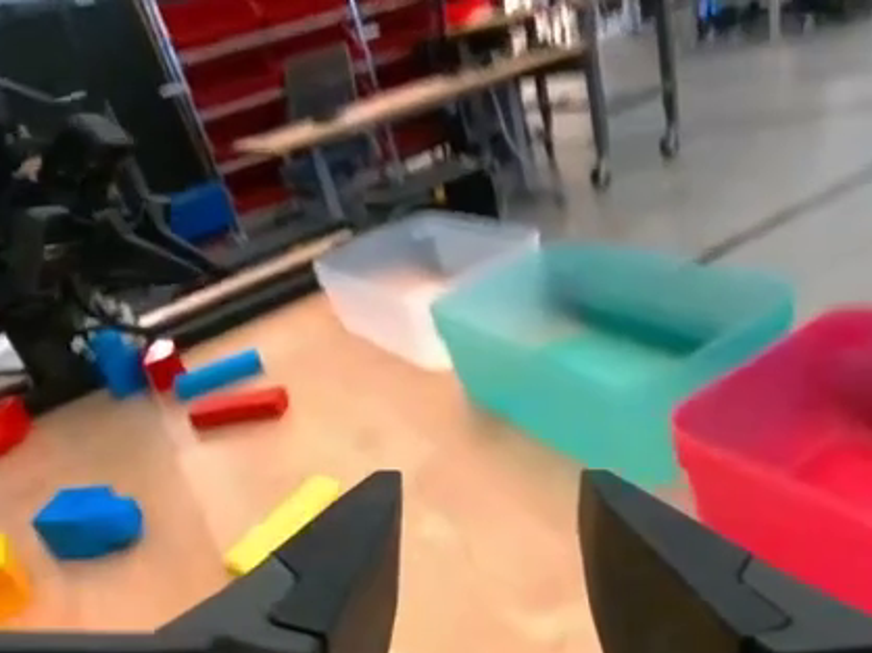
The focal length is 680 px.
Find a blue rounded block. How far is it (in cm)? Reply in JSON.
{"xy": [90, 520], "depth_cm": 39.6}
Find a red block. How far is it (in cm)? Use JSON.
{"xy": [220, 409], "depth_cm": 51.0}
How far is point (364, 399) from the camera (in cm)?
49.2
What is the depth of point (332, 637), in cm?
6.3
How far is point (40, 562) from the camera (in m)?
0.419
